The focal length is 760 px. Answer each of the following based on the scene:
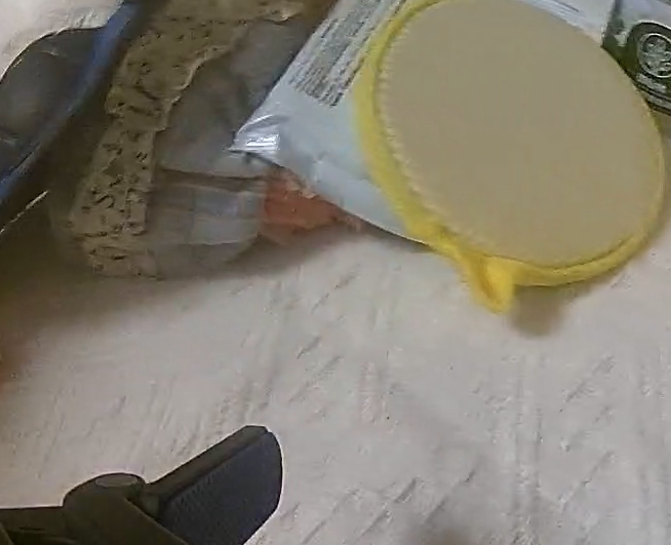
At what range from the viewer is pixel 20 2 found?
0.42 meters

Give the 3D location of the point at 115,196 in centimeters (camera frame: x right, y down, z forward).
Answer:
(-7.0, -2.3, 23.4)

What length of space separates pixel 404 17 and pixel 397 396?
0.388ft

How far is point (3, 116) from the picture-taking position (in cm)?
22.4

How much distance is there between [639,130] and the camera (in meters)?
0.24

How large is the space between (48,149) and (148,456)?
0.305 ft

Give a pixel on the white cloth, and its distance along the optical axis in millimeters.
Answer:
(417,412), 209 millimeters

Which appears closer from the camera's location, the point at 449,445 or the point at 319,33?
the point at 449,445

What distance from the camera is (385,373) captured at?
21.9 centimetres

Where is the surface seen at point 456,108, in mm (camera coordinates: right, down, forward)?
(36, -50, 228)

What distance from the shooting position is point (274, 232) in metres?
0.25

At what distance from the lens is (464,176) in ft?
0.72

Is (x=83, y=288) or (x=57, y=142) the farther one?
(x=83, y=288)

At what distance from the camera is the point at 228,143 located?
23.6cm

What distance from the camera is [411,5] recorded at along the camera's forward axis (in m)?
0.24

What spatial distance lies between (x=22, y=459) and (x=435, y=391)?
0.13 m

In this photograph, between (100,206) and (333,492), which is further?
(100,206)

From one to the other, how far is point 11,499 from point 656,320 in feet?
0.67
